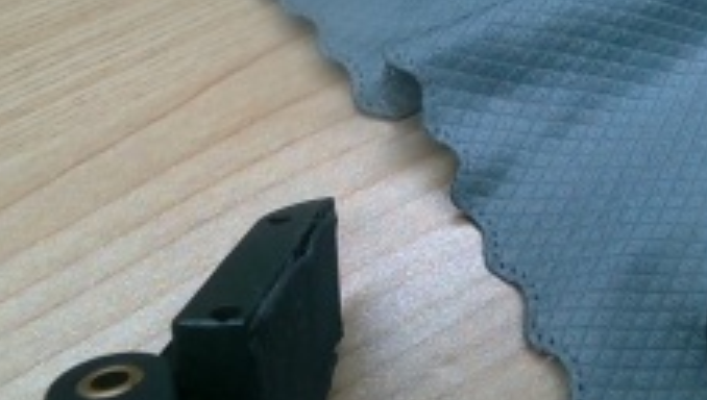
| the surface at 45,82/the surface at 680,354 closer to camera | The surface at 680,354 |
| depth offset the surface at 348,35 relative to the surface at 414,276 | 30 mm |
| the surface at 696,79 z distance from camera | 126 mm |
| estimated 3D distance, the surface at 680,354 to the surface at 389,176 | 57 mm |
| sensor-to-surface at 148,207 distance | 126 mm |
